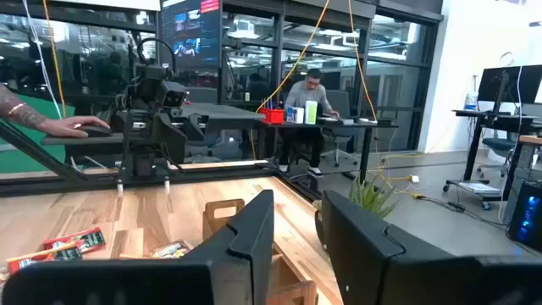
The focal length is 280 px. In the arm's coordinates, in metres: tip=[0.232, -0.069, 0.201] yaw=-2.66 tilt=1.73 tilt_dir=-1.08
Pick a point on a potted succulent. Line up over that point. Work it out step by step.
Potted succulent: pixel (367, 196)
Going straight down, the gripper lands: below the picture
Error right in the picture ≈ 0.136 m
Error up in the picture ≈ 0.302 m
Picture right, in the arm's axes = (cos(yaw), sin(yaw)) = (cos(-2.66), sin(-2.66)) = (-0.886, -0.463)
Picture up, in the arm's axes = (-sin(yaw), cos(yaw)) = (0.463, -0.886)
Move = error right × picture right + error up × picture up = 0.136 × (-0.886, -0.463) + 0.302 × (0.463, -0.886) = (0.019, -0.331) m
New position = tip + move = (0.232, -0.069) + (0.019, -0.331) = (0.251, -0.400) m
Length of the move = √(0.019² + (-0.331)²) = 0.332 m
Lined up before the move (within 0.02 m)? 0.332 ≥ 0.02, so no
